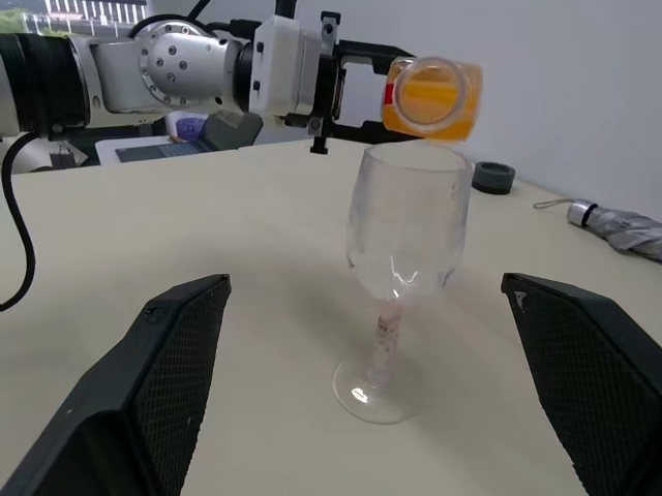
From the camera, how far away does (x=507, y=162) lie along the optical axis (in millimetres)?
713

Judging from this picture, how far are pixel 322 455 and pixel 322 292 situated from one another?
16.6cm

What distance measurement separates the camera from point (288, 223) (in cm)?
51.0

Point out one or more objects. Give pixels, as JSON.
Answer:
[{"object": "glass", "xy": [403, 236]}]

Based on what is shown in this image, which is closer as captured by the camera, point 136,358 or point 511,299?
point 136,358

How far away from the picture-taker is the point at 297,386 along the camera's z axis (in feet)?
0.968

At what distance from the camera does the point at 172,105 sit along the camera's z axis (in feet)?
0.925

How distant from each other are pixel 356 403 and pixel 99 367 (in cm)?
24.6

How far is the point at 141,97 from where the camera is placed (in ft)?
0.911

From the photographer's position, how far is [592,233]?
545 mm

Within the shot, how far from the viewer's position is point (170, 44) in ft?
0.856

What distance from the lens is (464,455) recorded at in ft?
0.837

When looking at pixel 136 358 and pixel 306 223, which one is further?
pixel 306 223

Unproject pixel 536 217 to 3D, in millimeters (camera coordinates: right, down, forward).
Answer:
(303, -43, 580)

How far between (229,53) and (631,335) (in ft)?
0.865

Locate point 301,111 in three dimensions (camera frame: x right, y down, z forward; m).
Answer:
(-0.013, -0.081, 0.241)

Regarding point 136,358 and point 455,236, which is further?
point 455,236

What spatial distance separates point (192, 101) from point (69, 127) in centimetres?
8.3
